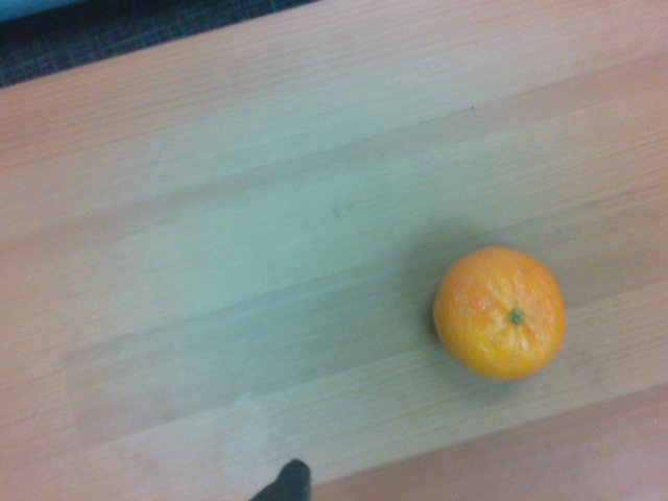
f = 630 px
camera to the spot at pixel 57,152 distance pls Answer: 30.8 centimetres
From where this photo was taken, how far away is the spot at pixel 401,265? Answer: 30.4 centimetres
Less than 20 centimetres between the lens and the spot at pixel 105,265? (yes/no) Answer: no
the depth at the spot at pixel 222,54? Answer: 31.2 centimetres
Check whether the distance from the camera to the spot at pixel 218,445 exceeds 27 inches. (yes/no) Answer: no
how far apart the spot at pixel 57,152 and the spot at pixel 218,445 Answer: 15.9 centimetres
